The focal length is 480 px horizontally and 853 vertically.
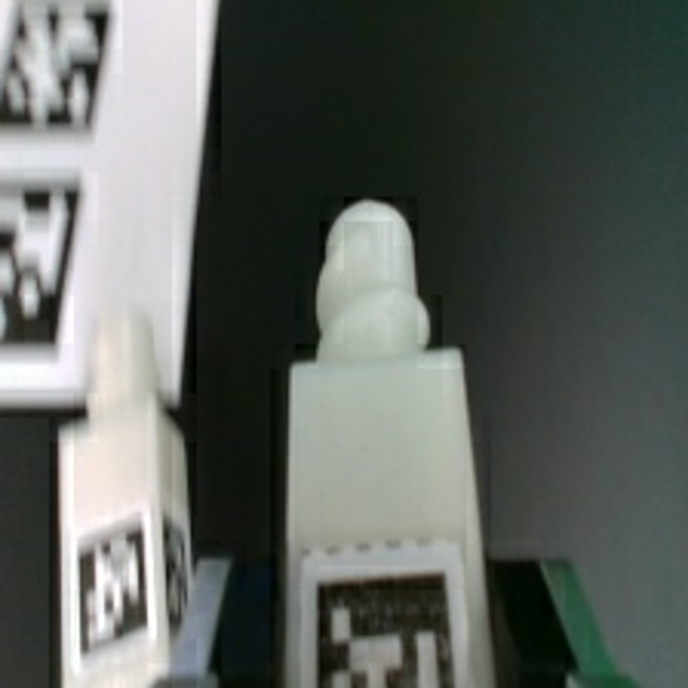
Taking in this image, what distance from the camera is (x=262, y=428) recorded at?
18.6 centimetres

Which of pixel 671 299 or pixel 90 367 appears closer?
pixel 90 367

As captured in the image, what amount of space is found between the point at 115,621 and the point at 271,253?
0.096m

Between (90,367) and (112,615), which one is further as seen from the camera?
(90,367)

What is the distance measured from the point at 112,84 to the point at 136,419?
4.28 inches

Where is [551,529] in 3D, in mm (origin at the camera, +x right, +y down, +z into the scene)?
(74, 39, 178)

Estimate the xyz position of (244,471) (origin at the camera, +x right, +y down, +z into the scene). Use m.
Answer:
(-0.039, 0.028, 0.182)

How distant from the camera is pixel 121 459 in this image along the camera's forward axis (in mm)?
154

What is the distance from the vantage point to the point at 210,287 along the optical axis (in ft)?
0.651

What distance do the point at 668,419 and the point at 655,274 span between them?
0.114 ft

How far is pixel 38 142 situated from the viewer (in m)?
0.213

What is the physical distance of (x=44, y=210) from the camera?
0.674 ft

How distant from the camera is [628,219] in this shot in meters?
0.205

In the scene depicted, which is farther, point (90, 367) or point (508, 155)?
point (508, 155)

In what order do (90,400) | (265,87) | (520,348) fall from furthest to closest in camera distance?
(265,87)
(520,348)
(90,400)

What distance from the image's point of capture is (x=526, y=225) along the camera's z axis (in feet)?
0.672

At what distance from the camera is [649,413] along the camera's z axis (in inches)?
7.38

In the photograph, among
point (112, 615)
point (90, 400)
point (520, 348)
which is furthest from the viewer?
point (520, 348)

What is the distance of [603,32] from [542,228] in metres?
0.069

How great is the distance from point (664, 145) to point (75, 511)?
9.61 inches

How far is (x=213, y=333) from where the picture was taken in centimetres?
19.4

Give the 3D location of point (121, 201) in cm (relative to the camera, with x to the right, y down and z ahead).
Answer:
(-9.7, -3.3, 20.7)

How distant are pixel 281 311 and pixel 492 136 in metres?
0.103
